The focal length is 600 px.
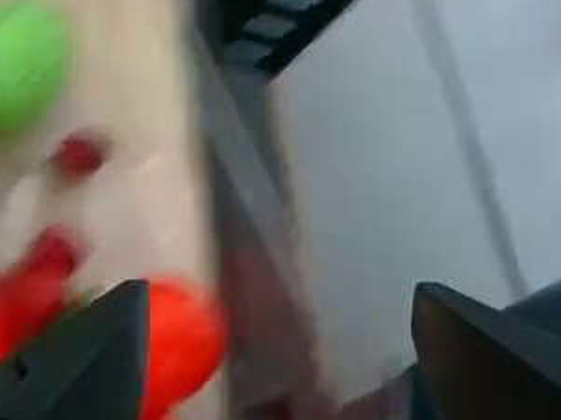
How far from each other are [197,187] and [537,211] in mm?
2263

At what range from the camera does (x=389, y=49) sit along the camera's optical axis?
227.0cm

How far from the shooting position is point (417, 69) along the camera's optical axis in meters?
2.317

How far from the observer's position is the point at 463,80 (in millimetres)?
2443

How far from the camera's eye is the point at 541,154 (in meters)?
2.575

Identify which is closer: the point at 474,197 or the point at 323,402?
the point at 323,402

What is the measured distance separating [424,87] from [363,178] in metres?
0.634

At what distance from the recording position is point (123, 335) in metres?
0.084

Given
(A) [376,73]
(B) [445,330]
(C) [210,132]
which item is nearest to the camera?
(B) [445,330]

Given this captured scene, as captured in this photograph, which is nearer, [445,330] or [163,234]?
[445,330]

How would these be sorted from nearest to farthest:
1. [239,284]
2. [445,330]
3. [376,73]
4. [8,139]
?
[445,330] < [8,139] < [239,284] < [376,73]

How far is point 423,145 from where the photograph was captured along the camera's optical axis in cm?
213.6

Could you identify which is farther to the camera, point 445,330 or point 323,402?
point 323,402

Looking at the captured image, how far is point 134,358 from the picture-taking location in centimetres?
9.0

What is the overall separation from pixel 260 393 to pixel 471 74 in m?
2.438

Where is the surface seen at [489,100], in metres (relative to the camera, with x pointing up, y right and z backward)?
(0.444, 0.843, -2.504)

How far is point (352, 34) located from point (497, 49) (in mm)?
928

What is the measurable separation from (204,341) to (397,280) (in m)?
1.557

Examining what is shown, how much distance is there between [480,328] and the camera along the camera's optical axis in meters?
0.087

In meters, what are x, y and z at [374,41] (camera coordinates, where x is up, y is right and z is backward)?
(0.620, 0.342, -2.231)

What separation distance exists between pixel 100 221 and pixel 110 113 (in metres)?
0.067

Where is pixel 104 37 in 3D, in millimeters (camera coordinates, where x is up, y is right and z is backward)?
(102, -105, -346)

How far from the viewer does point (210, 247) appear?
328mm
